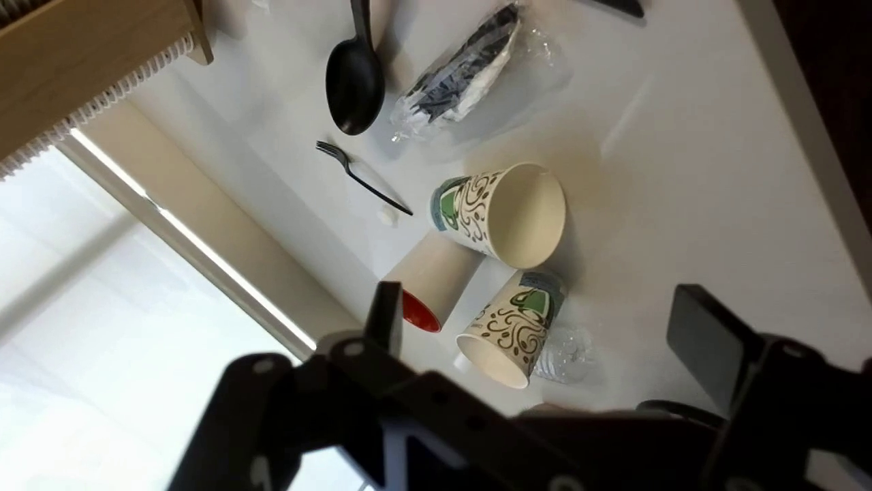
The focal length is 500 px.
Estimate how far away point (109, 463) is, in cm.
105.3
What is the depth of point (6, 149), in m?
0.45
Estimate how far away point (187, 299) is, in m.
1.12
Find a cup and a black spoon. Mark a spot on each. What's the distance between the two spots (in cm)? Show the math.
Cup: pixel (501, 341), depth ≈ 49.0 cm
Black spoon: pixel (355, 77), depth ≈ 44.8 cm
Offset in the image plane ≈ 28.0 cm
Depth offset = 49.0 - 44.8 = 4.2 cm
Straight-line distance = √(offset in the image plane² + depth offset²) = √(28.0² + 4.2²) = 28.3 cm
